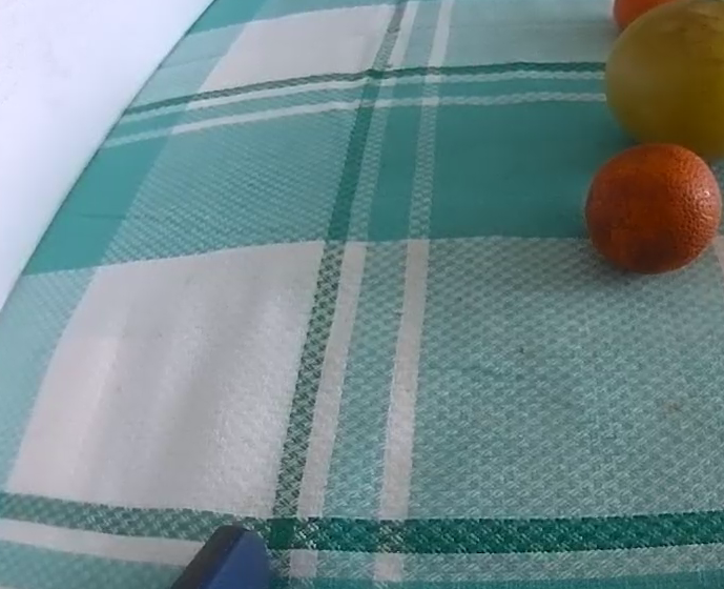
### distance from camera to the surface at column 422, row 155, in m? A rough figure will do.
0.19 m

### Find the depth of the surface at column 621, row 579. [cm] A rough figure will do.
10 cm

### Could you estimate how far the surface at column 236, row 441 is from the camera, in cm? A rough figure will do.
14 cm

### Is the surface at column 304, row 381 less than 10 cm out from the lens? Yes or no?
no

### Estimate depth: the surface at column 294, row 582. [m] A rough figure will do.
0.11 m

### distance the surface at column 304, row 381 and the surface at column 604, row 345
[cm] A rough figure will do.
7 cm

